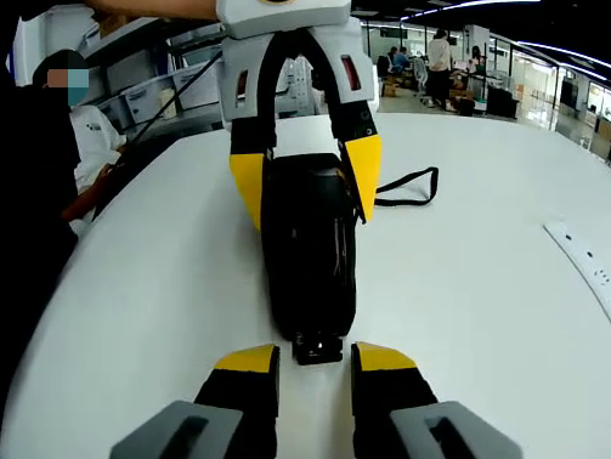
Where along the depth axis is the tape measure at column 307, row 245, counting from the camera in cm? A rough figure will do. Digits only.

11

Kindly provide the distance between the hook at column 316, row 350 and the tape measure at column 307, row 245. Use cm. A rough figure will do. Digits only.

6

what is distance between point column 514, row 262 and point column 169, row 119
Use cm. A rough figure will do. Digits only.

138

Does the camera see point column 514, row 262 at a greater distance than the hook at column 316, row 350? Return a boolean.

True

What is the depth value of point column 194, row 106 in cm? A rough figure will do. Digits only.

118

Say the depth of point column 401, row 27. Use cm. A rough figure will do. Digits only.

418

